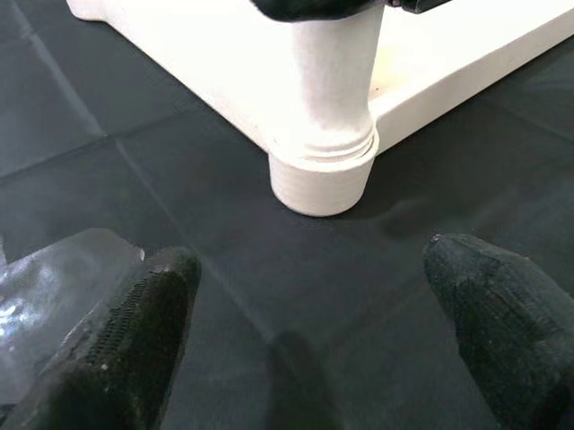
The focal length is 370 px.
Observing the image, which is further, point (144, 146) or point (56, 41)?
point (56, 41)

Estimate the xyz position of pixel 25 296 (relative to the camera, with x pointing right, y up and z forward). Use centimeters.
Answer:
(-12.2, -3.7, 16.7)

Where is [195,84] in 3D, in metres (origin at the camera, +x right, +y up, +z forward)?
(-0.072, 0.100, 0.278)

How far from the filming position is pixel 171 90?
292 mm

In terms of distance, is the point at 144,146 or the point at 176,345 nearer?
the point at 176,345

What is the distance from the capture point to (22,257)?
0.182 meters

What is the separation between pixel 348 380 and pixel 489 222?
12.1cm

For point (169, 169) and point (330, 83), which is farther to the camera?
point (169, 169)

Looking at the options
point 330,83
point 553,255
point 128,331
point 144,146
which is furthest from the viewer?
point 144,146

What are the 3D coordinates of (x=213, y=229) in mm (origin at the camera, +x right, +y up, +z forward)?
(-41, -8, 195)

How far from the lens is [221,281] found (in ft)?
0.571

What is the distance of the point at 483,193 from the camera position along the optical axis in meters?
0.218

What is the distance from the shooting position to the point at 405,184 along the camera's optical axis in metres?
0.219

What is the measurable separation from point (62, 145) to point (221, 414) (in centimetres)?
21.2

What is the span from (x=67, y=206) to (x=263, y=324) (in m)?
0.136

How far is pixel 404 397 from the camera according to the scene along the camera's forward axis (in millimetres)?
141

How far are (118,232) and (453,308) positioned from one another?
171 millimetres

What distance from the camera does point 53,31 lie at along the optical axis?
0.365m

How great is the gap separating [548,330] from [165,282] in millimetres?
73

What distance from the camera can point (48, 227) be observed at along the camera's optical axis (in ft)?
0.645

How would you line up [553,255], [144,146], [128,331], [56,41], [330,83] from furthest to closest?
1. [56,41]
2. [144,146]
3. [553,255]
4. [330,83]
5. [128,331]

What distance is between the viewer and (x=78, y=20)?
15.05 inches
